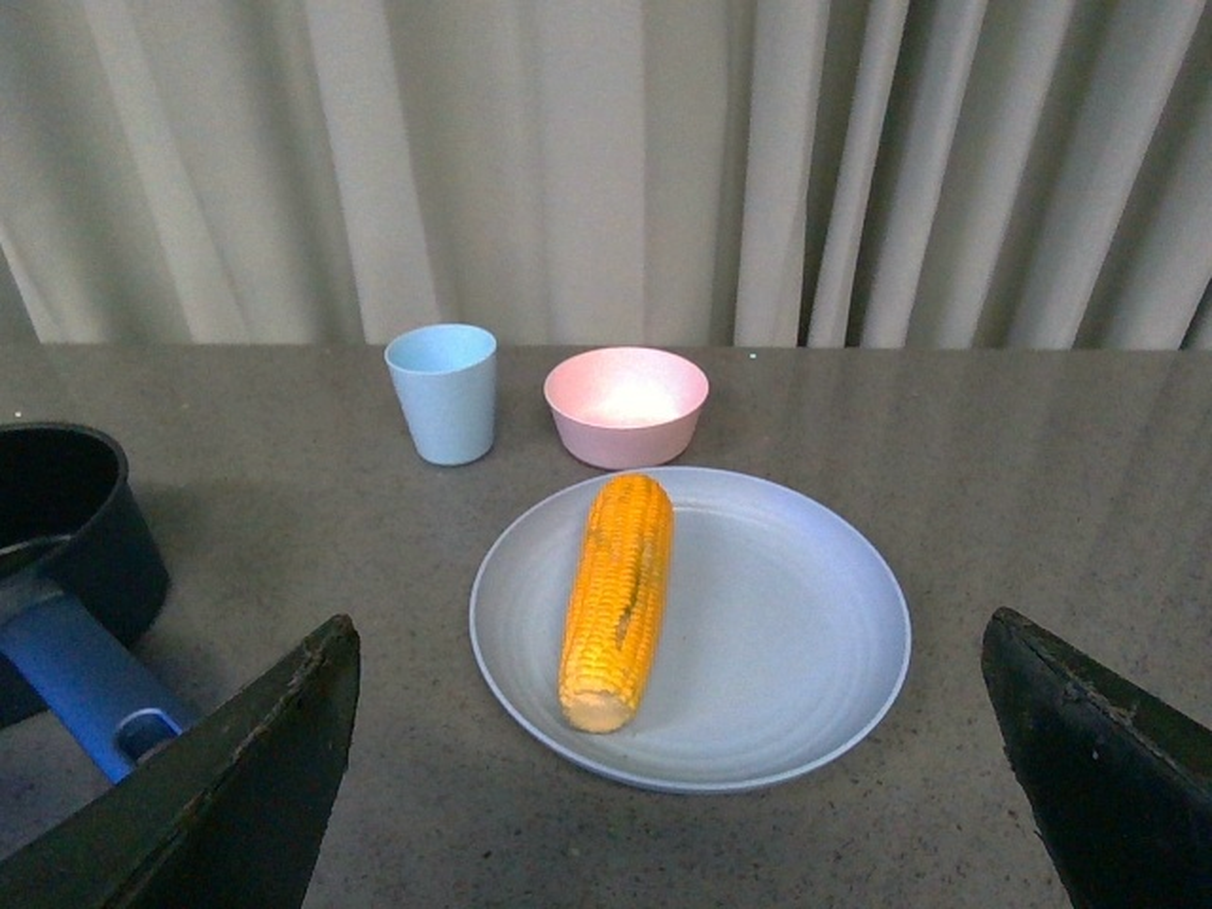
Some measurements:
quick one: x, y, z of the corn from the camera in centimetres? axes x right, y down, z forward.
(0.5, 6.7, 36.5)
